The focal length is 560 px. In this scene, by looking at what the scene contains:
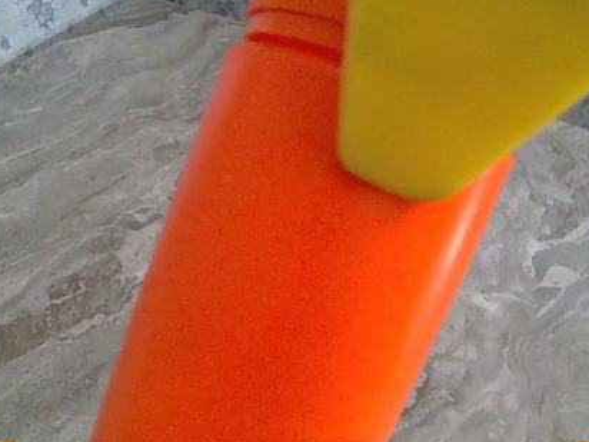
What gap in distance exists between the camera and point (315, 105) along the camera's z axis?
0.08 m

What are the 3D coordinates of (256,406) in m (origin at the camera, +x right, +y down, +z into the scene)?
(-0.006, 0.028, 0.082)

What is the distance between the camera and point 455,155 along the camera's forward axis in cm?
7.1

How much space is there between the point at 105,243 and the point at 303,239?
0.32m

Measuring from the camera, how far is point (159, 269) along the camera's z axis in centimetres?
9.3

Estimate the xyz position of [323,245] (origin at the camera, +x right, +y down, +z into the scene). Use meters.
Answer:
(0.004, 0.004, 0.080)

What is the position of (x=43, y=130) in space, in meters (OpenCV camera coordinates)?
(-0.203, -0.073, 0.456)

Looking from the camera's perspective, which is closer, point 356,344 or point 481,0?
point 481,0

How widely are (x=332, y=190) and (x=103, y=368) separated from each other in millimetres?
265

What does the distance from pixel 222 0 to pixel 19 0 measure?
26.1cm

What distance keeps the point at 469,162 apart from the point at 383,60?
1.8 centimetres

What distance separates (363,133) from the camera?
72 mm

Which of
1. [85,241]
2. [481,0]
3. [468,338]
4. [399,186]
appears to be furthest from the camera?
[85,241]

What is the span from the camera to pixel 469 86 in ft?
0.20

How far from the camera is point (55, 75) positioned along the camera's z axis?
0.52 m

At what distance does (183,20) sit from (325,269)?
23.96 inches

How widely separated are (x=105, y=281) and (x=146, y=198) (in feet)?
0.27

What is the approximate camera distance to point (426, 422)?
0.30 metres

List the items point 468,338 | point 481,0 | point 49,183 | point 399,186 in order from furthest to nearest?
point 49,183
point 468,338
point 399,186
point 481,0

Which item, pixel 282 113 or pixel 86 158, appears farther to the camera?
pixel 86 158

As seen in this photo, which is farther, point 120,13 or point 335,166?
point 120,13

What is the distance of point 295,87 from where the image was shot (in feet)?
0.27

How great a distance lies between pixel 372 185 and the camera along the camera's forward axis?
0.08m
